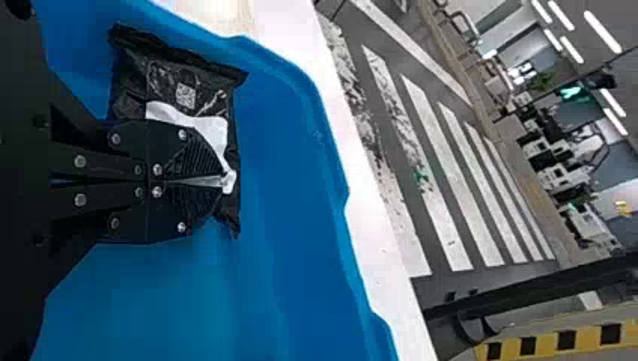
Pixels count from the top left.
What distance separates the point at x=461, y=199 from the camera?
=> Roughly 314 cm
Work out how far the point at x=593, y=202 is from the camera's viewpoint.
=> Roughly 639 cm
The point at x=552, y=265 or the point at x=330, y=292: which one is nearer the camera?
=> The point at x=330, y=292
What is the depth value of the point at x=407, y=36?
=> Roughly 493 cm
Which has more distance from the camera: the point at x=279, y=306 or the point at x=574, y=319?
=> The point at x=574, y=319
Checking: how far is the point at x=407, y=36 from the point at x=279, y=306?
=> Roughly 537 cm
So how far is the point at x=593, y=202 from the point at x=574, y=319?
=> Roughly 597 cm
